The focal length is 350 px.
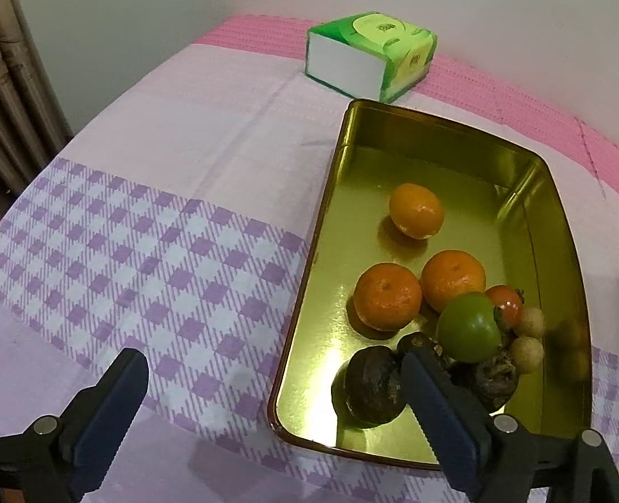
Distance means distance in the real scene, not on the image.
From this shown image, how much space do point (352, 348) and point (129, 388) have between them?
13.9 cm

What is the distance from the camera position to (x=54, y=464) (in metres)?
0.05

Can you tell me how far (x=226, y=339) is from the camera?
0.624 feet

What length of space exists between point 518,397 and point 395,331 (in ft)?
0.33

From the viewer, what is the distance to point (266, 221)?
23.9cm

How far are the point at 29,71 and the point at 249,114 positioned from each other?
0.87 m

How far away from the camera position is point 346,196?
0.26 meters

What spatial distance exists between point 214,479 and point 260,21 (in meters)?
0.57

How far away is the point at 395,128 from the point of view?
0.27 m

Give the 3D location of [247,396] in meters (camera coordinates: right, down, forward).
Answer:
(-0.032, 0.079, 0.175)

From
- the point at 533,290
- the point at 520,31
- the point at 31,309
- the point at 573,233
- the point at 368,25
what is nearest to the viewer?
the point at 31,309

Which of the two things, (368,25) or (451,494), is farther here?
(368,25)

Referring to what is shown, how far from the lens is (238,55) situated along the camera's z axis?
380 mm

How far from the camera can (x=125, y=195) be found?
0.24 metres

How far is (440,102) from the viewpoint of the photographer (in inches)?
14.13

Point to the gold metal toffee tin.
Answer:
(312,263)

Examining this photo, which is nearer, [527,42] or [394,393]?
[394,393]

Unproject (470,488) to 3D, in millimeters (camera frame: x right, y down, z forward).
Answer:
(39, 54, 60)
